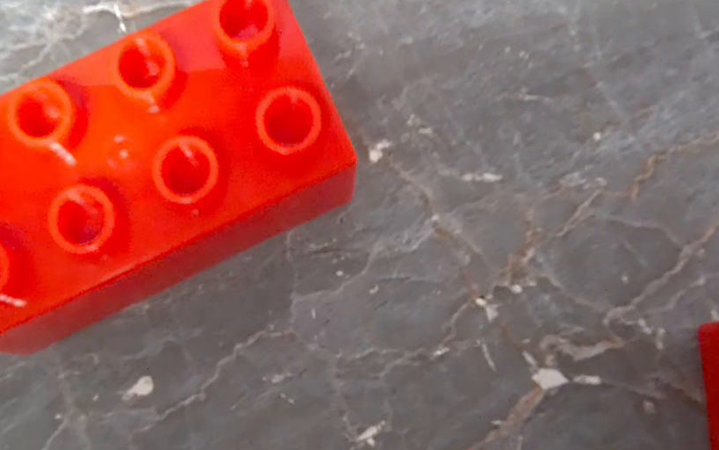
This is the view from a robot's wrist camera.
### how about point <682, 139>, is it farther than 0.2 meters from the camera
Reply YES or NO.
NO

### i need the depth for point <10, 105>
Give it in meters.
about 0.09 meters

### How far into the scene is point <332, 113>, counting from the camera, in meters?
about 0.09 meters

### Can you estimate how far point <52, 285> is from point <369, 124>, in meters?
about 0.06 meters

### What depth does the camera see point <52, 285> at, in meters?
about 0.08 meters

